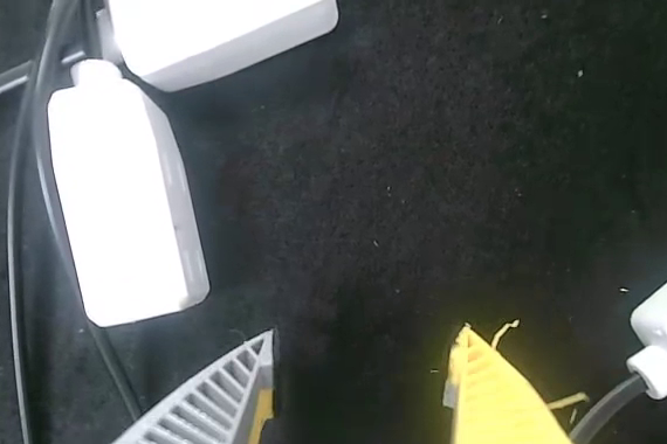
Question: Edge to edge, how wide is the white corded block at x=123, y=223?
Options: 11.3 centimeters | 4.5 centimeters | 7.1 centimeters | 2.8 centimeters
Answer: 2.8 centimeters

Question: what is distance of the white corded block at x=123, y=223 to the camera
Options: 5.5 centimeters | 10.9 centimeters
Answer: 10.9 centimeters

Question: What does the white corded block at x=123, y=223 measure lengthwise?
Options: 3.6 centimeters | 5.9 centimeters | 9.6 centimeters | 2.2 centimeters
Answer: 5.9 centimeters

